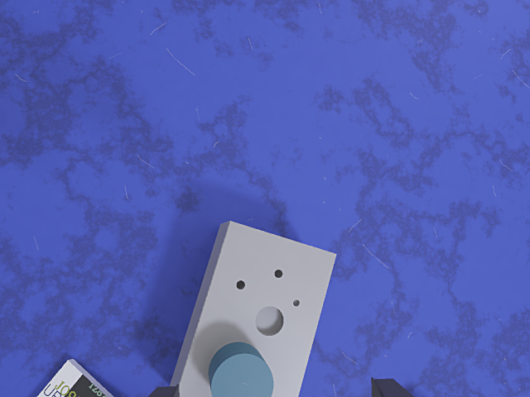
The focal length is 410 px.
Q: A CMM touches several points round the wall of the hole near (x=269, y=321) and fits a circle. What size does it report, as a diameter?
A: ~19 millimeters
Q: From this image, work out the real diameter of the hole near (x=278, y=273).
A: ~6 millimeters
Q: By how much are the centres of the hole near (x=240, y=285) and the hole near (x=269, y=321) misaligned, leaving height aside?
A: ~31 millimeters
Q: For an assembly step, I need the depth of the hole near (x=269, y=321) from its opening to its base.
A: ~7 millimeters
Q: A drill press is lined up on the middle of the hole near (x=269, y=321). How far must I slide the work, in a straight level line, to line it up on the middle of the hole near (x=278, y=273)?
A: ~32 millimeters
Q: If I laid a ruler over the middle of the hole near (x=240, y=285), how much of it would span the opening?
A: ~6 millimeters
